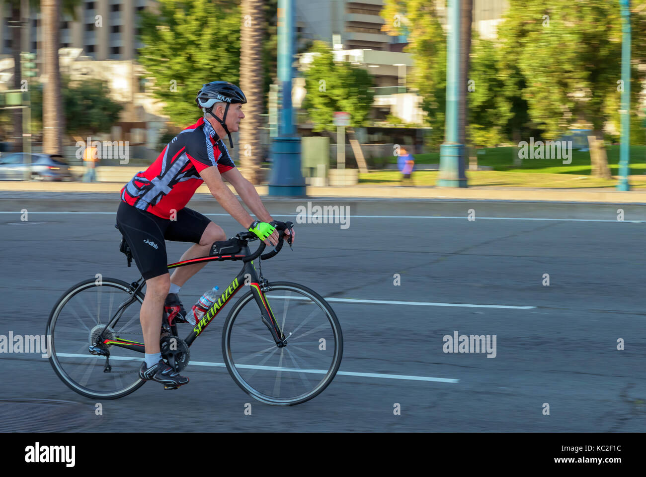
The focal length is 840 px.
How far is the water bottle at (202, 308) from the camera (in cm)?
510.9
